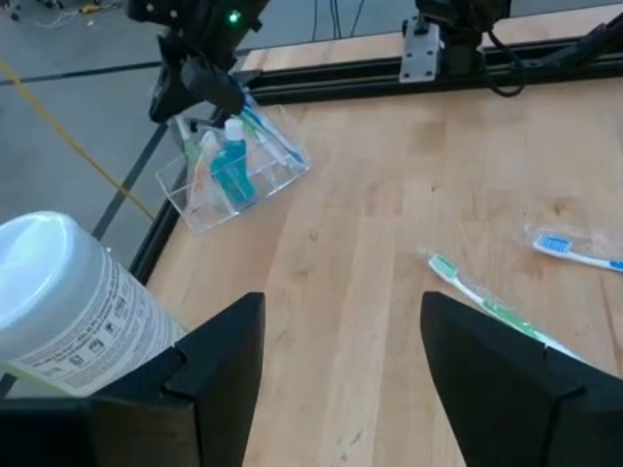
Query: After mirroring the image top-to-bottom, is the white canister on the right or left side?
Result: left
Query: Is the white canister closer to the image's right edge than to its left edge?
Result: no
